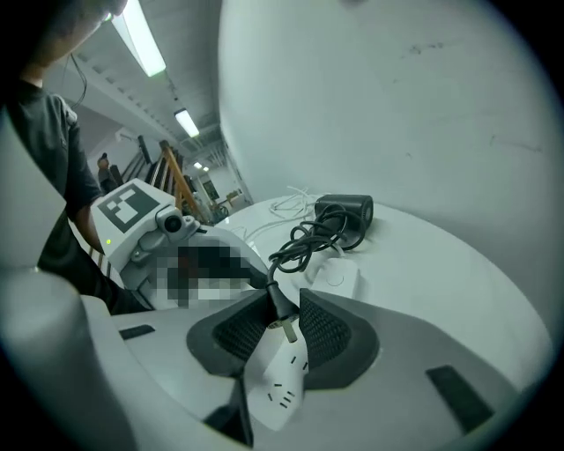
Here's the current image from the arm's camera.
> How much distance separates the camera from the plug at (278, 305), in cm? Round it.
The depth is 10 centimeters.
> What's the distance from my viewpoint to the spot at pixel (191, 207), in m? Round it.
2.26 meters.
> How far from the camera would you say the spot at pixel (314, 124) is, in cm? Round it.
The spot at pixel (314, 124) sits about 37 centimeters away.
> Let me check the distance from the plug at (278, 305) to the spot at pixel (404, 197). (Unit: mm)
roughly 332 millimeters
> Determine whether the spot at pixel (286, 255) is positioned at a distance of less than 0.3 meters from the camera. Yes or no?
Yes
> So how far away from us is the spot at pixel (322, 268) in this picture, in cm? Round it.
The depth is 18 centimeters.
